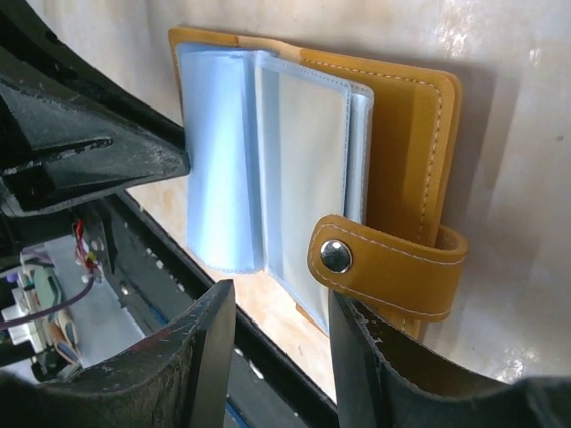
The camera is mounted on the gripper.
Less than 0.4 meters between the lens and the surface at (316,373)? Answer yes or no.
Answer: yes
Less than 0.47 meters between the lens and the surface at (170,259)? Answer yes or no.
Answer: yes
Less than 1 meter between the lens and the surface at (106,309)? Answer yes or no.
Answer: yes
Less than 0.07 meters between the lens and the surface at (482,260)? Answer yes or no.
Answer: no
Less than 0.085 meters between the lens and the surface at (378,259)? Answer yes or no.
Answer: no
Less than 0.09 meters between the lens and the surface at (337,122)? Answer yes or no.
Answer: no
